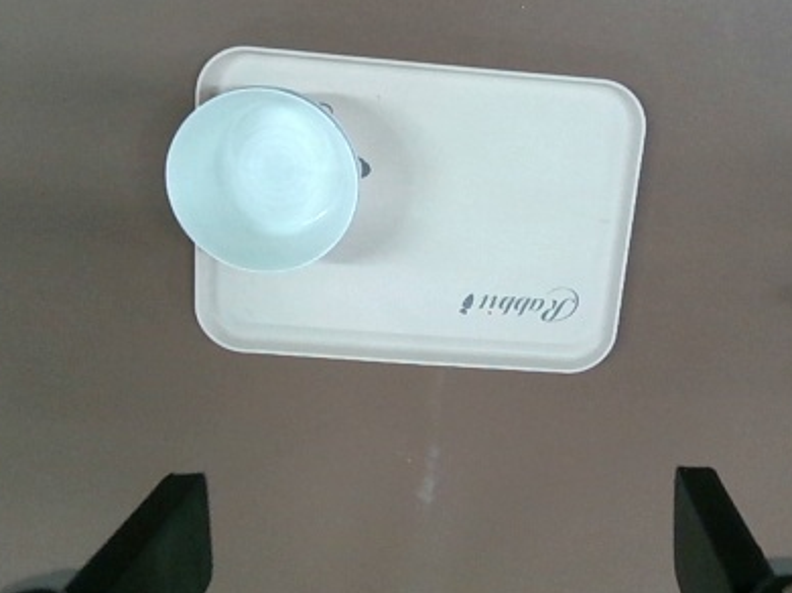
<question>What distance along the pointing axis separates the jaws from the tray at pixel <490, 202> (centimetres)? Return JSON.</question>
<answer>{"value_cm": 40.2}</answer>
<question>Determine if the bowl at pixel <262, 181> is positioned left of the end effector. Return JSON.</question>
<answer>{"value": true}</answer>
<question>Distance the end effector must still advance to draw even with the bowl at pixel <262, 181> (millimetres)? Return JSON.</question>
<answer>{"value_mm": 372}</answer>
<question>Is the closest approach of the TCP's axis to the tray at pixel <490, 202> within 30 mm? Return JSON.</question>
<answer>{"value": true}</answer>
